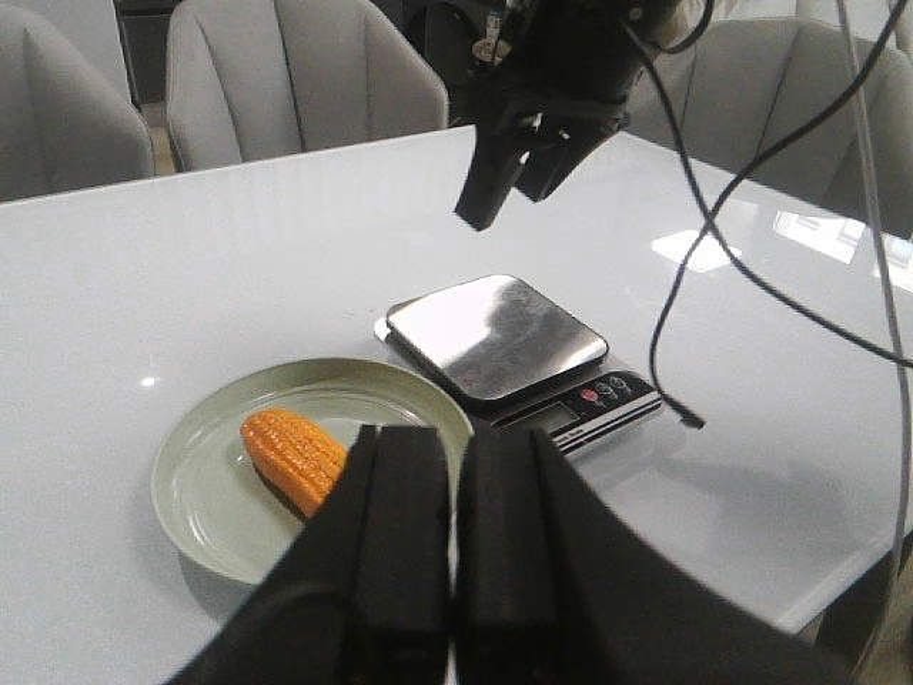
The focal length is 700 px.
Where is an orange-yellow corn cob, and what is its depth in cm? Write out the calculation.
Pixel: (296, 455)
Edges: (268, 479), (316, 426)
Apparent size = √((316 - 268)² + (479 - 426)²) = 72 px
True size ≈ 4.1 cm
Depth = focal length × true size / apparent size = 700 × 4.1 / 72 = 39.9 cm
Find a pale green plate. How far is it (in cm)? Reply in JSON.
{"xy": [217, 510], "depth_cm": 41.8}
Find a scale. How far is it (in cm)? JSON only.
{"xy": [518, 363], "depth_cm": 51.4}
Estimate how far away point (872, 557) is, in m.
0.43
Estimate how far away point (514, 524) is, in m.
0.09
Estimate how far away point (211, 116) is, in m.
1.10
